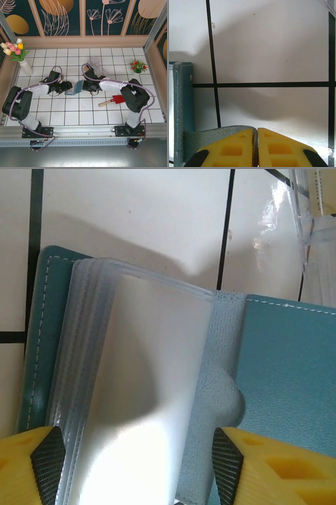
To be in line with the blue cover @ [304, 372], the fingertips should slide 6.3 cm to the right.
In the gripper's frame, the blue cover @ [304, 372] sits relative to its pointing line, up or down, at 1.5 cm up.
